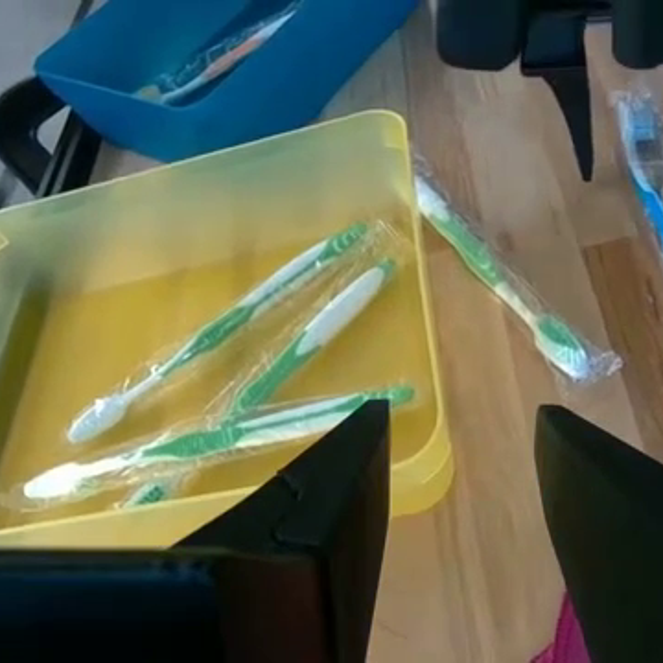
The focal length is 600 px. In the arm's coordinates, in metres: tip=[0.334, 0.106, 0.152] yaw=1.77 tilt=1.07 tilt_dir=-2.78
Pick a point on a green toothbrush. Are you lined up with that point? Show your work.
Green toothbrush: pixel (560, 343)
Spot straight below the gripper: (552, 627)
Error right in the image ≈ 0.022 m
Error up in the image ≈ 0.105 m
Image right, in the arm's axes = (cos(yaw), sin(yaw)) = (cos(1.77), sin(1.77)) = (-0.198, 0.980)
Image up, in the arm's axes = (-sin(yaw), cos(yaw)) = (-0.980, -0.198)
Move = error right * image right + error up * image up = 0.022 * (-0.198, 0.980) + 0.105 * (-0.980, -0.198) = (-0.107, 0.001) m
Goal = tip + move = (0.334, 0.106) + (-0.107, 0.001) = (0.227, 0.107) m
Distance to move = sqrt((-0.107)^2 + 0.001^2) = 0.107 m
Lined up (within 0.02 m)? 0.107 >= 0.02, so no
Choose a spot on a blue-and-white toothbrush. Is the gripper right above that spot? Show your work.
Blue-and-white toothbrush: pixel (634, 109)
Spot straight below the gripper: (552, 627)
Error right in the image ≈ 0.090 m
Error up in the image ≈ 0.266 m
Image right, in the arm's axes = (cos(yaw), sin(yaw)) = (cos(1.77), sin(1.77)) = (-0.198, 0.980)
Image up, in the arm's axes = (-sin(yaw), cos(yaw)) = (-0.980, -0.198)
Move = error right * image right + error up * image up = 0.090 * (-0.198, 0.980) + 0.266 * (-0.980, -0.198) = (-0.279, 0.036) m
Goal = tip + move = (0.334, 0.106) + (-0.279, 0.036) = (0.055, 0.142) m
Distance to move = sqrt((-0.279)^2 + 0.036^2) = 0.281 m
Lined up (within 0.02 m)? 0.281 >= 0.02, so no
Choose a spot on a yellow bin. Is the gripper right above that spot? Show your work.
Yellow bin: pixel (85, 275)
Spot straight below the gripper: (552, 627)
Error right in the image ≈ -0.244 m
Error up in the image ≈ 0.203 m
Image right, in the arm's axes = (cos(yaw), sin(yaw)) = (cos(1.77), sin(1.77)) = (-0.198, 0.980)
Image up, in the arm's axes = (-sin(yaw), cos(yaw)) = (-0.980, -0.198)
Move = error right * image right + error up * image up = -0.244 * (-0.198, 0.980) + 0.203 * (-0.980, -0.198) = (-0.151, -0.279) m
Goal = tip + move = (0.334, 0.106) + (-0.151, -0.279) = (0.183, -0.173) m
Distance to move = sqrt((-0.151)^2 + (-0.279)^2) = 0.317 m
Lined up (within 0.02 m)? 0.317 >= 0.02, so no
